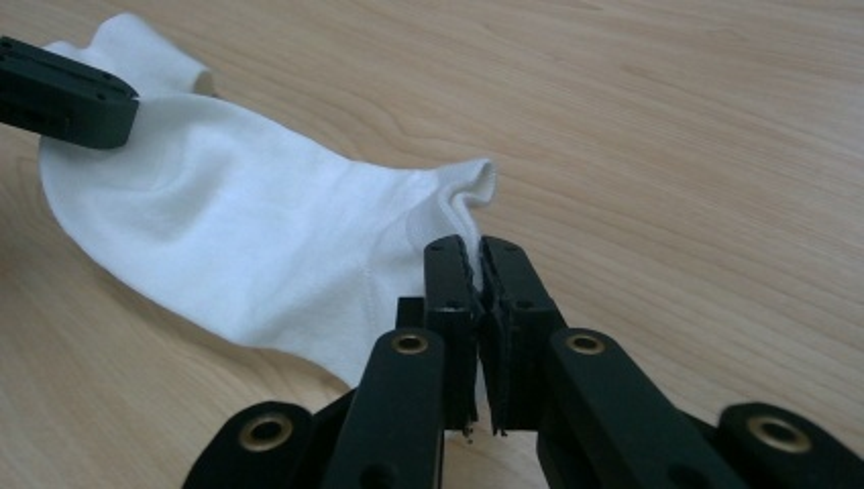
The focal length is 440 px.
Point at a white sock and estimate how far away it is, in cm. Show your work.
Pixel: (235, 235)
Edges: (199, 324), (281, 124)
Size in pixels = √((281 - 199)² + (324 - 124)²) = 216 px
Physical size ≈ 8.0 cm
Depth = focal length × physical size / size in pixels = 440 × 8.0 / 216 = 16.3 cm
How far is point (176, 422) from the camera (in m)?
0.147
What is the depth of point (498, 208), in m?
0.189
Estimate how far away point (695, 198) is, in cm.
18.4
